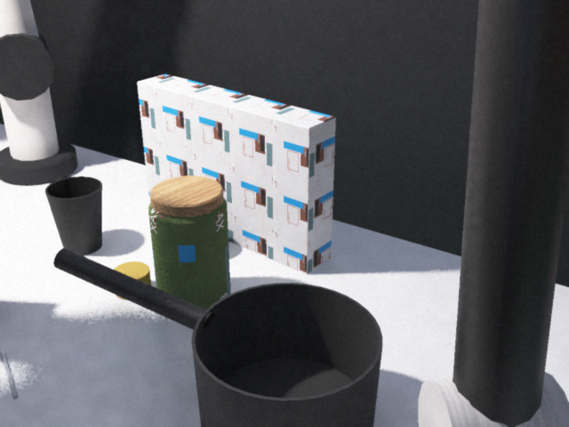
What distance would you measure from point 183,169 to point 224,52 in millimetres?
406

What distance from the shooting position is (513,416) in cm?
43.8

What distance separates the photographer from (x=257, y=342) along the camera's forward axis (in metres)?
0.695

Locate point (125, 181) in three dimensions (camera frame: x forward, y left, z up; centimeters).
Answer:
(112.9, 26.7, 5.3)

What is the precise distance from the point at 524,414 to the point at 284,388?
0.282 meters

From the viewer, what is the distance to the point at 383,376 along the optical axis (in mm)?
691

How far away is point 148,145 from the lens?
0.986 meters

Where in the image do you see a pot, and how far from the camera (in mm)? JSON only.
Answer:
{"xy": [267, 350], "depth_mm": 703}

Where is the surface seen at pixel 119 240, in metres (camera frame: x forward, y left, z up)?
(0.948, 0.233, -0.038)

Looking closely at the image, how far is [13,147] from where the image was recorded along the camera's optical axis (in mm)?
1118

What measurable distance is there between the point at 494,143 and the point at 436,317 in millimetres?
429

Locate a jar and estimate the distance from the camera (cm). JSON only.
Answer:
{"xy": [190, 239], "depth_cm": 73.4}

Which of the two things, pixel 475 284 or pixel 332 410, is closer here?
pixel 475 284

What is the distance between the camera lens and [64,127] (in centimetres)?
163.5

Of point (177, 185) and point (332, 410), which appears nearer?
point (332, 410)

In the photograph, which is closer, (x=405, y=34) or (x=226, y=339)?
(x=226, y=339)

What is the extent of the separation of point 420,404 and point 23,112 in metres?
0.841

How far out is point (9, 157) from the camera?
1132mm

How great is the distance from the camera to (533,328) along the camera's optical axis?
0.420 m
